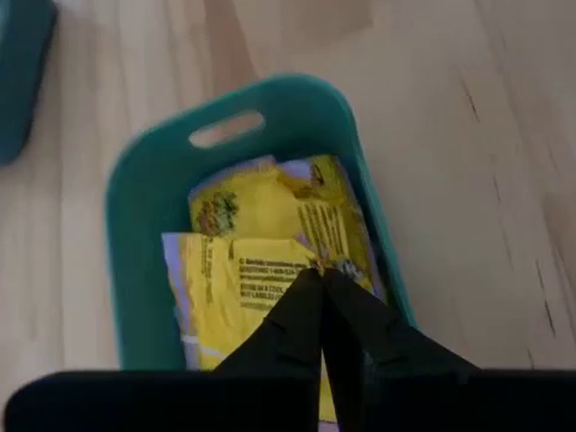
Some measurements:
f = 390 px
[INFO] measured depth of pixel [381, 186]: 179 millimeters
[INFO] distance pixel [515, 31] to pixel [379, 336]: 170 millimeters
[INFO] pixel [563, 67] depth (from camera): 164 millimeters
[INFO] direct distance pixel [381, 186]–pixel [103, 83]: 192 millimeters
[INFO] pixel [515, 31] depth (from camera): 173 millimeters
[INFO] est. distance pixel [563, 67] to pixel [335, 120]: 102 millimeters
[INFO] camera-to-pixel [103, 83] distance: 250 millimeters
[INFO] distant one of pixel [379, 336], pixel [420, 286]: pixel [420, 286]
